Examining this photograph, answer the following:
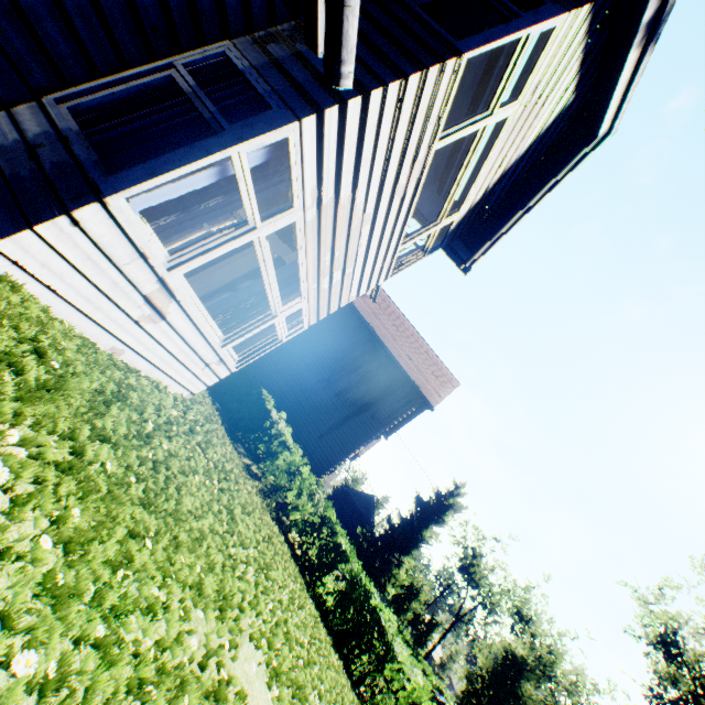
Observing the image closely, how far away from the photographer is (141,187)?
2568 mm

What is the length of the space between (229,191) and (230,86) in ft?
3.08

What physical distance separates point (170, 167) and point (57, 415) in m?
1.89

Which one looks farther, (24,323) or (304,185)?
(304,185)

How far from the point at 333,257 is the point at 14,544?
4.39m

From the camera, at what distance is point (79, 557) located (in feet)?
6.39

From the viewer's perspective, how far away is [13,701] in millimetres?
1361

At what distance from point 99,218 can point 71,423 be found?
1469 millimetres

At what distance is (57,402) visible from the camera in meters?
2.31

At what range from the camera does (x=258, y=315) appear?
6.03 metres

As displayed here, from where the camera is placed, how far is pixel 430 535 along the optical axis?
33.4m

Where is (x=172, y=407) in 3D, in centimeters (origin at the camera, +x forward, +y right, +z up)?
(505, -258, -78)

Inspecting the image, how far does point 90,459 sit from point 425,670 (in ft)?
193

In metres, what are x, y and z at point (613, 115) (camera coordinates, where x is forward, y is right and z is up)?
(5.88, 4.34, 3.96)

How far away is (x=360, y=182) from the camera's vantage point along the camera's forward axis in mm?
4102

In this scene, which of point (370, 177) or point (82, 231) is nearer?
point (82, 231)

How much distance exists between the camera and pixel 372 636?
30.3ft

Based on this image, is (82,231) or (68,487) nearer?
(68,487)

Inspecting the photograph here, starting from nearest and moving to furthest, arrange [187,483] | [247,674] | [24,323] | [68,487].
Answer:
[68,487] < [24,323] < [247,674] < [187,483]

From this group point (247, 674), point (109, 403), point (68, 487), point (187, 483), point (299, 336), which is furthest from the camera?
point (299, 336)

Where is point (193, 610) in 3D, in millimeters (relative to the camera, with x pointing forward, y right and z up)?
(2957, -1335, -2167)

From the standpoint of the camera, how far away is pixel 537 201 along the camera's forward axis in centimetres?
722

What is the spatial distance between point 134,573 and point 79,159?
9.78ft
